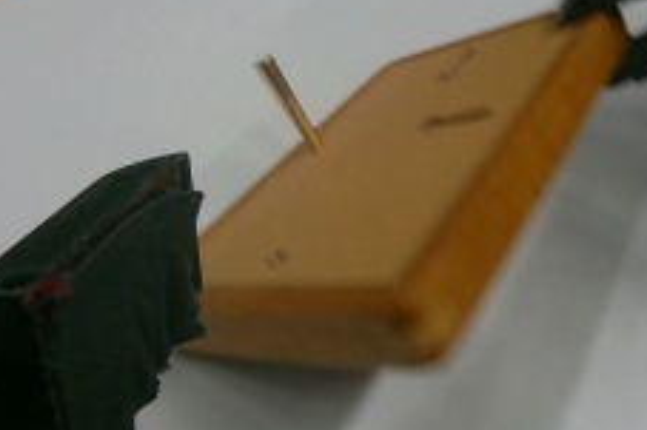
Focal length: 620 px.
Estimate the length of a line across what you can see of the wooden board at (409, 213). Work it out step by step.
Real size ≈ 16.7 cm
Opposite edges: (254, 358), (616, 20)
Apparent size = sqrt((616 - 254)^2 + (358 - 20)^2) = 495 px
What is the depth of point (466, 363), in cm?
21.3
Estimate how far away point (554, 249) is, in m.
0.253
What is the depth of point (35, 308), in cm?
6.0
